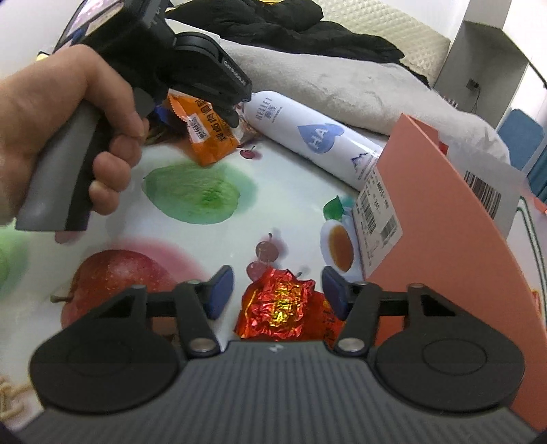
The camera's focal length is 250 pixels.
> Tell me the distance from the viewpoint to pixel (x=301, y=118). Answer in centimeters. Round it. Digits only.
30
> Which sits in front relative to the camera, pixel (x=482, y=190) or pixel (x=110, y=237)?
pixel (x=482, y=190)
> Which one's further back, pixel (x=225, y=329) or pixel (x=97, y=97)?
pixel (x=225, y=329)
